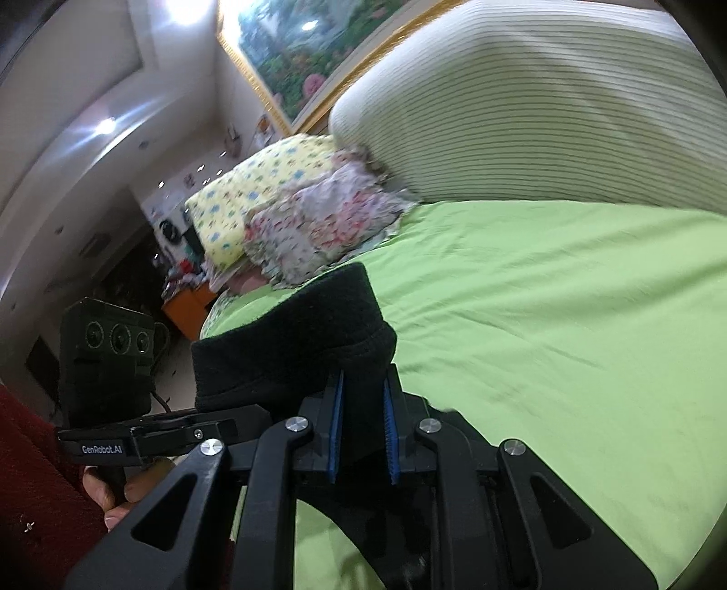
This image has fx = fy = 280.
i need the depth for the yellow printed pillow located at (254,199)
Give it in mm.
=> 731 mm
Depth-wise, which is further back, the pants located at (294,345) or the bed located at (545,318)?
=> The bed
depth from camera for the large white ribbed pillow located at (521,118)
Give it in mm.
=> 302 mm
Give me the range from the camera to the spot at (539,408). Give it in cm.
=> 20.0 cm
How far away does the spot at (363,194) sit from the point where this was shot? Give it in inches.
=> 26.7 in
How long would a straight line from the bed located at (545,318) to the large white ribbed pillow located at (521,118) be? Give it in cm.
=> 30.1 cm
